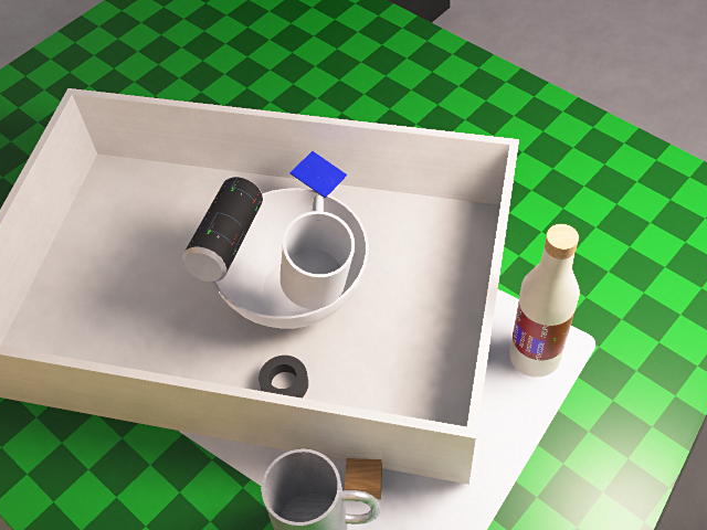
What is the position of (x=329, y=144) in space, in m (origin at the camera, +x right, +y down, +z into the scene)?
(-0.031, -0.157, 1.145)

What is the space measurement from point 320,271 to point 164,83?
0.510 meters

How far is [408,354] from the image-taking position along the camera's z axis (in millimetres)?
1050

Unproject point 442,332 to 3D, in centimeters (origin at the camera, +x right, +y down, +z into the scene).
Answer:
(10.7, 8.2, 106.5)

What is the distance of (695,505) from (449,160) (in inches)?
19.32

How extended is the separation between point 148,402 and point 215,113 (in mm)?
395

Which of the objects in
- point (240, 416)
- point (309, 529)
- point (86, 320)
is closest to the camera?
point (309, 529)

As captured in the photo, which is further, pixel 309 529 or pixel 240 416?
pixel 240 416

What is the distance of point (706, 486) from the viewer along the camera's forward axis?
931 millimetres

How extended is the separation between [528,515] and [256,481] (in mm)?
294

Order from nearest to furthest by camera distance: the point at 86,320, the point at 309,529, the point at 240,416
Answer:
the point at 309,529
the point at 240,416
the point at 86,320

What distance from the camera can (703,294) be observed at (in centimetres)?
108.1

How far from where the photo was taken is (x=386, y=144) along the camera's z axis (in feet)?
3.685

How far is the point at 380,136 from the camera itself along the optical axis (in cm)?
111.4

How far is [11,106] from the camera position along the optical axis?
1338 mm

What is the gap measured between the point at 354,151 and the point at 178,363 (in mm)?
352

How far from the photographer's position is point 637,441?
0.976 m

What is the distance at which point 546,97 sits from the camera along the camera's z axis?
1288 millimetres

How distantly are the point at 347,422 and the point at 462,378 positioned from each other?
7.54 inches

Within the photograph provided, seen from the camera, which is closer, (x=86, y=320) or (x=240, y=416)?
(x=240, y=416)

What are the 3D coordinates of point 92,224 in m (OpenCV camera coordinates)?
(-0.355, -0.055, 1.191)

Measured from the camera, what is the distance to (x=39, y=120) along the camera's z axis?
4.321 feet

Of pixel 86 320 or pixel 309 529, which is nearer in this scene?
pixel 309 529
